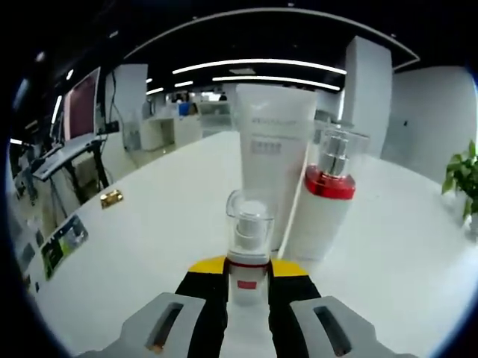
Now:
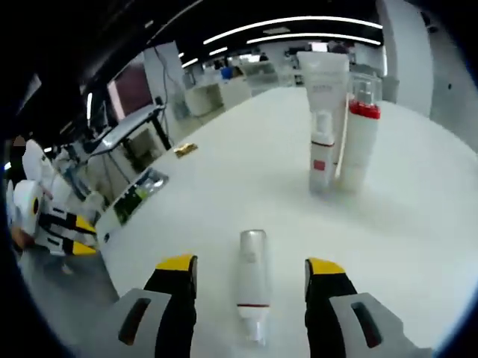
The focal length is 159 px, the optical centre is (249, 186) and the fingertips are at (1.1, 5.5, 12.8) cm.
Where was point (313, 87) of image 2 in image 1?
[252, 144]
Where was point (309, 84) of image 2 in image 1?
[247, 138]
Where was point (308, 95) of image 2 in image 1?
[242, 155]
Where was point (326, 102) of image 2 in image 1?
[270, 169]
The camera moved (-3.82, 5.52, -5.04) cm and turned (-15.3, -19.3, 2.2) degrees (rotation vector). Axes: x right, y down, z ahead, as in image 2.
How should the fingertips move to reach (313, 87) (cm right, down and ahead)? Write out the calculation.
Match in image 1: (252, 144)
Lens distortion: too large to triangulate
Depth ≈ 14.5 cm
Right of the camera ≈ 7.4 cm
Down from the camera ≈ -11.4 cm
Offset = (right, down, depth) - fingertips = (7.4, -11.4, 14.5) - (1.1, 5.5, 12.8) = (6.3, -16.9, 1.7) cm
Is that point where the fingertips would close? no
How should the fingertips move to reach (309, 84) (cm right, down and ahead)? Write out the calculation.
Match in image 1: (247, 138)
Lens distortion: too large to triangulate
Depth ≈ 14.5 cm
Right of the camera ≈ 7.0 cm
Down from the camera ≈ -11.8 cm
Offset = (right, down, depth) - fingertips = (7.0, -11.8, 14.5) - (1.1, 5.5, 12.8) = (5.9, -17.3, 1.7) cm
Is that point where the fingertips would close? no
